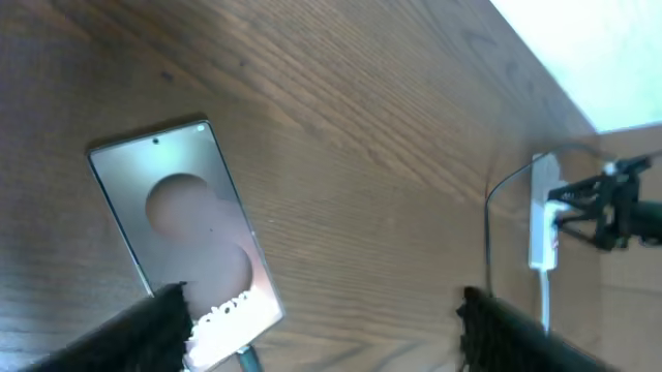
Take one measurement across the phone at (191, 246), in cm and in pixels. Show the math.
Actual span: about 16.1 cm
Edge pixels: (147, 135), (234, 352)
Apparent span = sqrt((234 - 147)^2 + (352 - 135)^2) = 234 px
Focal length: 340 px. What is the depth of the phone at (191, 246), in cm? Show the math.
Depth = focal length * actual span / apparent span = 340 * 16.1 / 234 = 23.4 cm
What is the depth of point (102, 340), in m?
0.06
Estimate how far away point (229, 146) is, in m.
0.26
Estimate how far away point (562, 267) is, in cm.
67.9
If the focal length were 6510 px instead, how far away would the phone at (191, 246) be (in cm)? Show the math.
Depth = focal length * actual span / apparent span = 6510 * 16.1 / 234 = 447.9 cm
